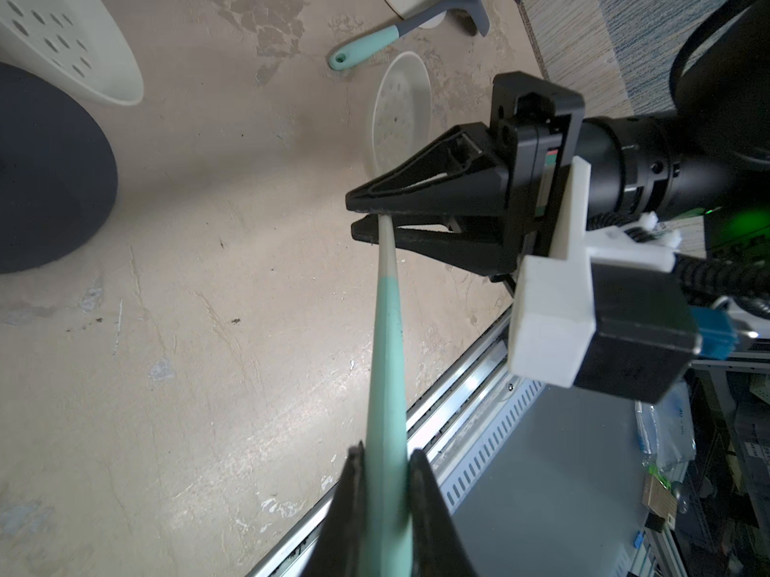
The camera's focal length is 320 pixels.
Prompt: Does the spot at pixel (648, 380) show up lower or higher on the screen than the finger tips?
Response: higher

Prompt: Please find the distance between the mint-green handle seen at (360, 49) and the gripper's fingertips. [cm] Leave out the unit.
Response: 41

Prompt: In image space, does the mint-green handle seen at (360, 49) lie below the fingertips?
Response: no

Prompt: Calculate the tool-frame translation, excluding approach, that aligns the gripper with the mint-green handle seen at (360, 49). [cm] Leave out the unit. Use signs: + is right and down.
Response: (-3, -14)

